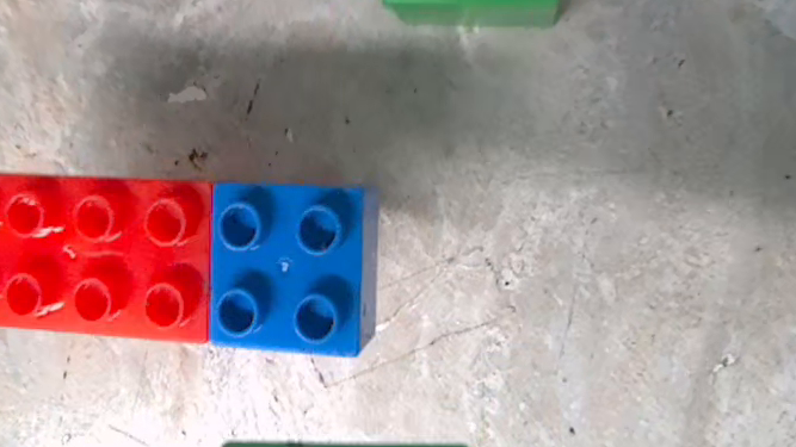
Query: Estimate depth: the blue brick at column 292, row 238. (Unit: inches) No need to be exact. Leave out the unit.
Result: 6
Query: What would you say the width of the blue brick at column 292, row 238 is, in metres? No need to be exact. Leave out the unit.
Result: 0.03
